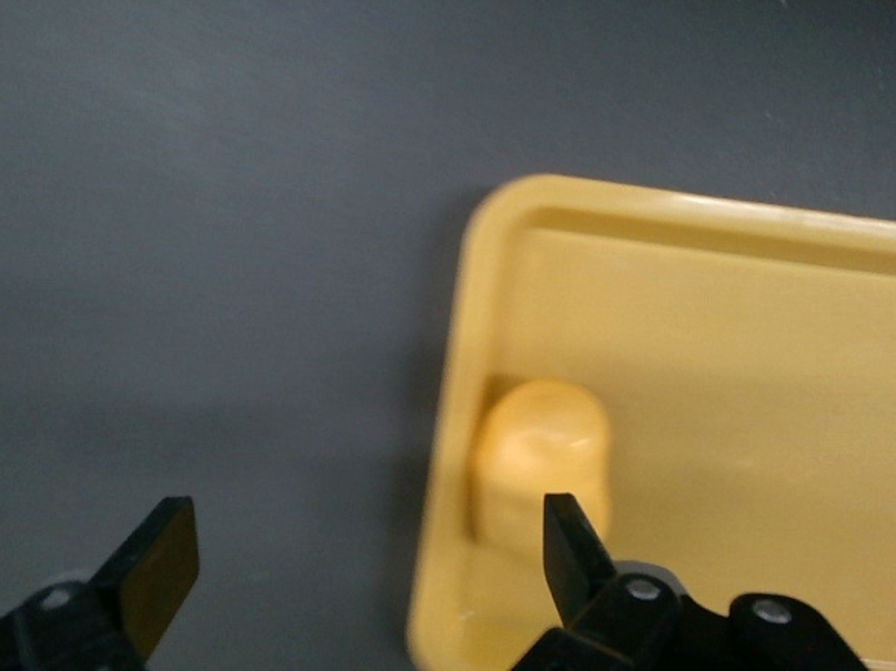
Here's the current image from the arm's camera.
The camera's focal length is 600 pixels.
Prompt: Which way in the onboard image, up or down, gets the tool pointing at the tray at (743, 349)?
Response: Up in the wrist-cam view.

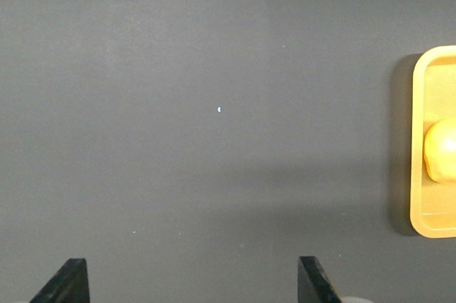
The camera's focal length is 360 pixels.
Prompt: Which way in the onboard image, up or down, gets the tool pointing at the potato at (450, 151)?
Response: Up in the wrist-cam view.

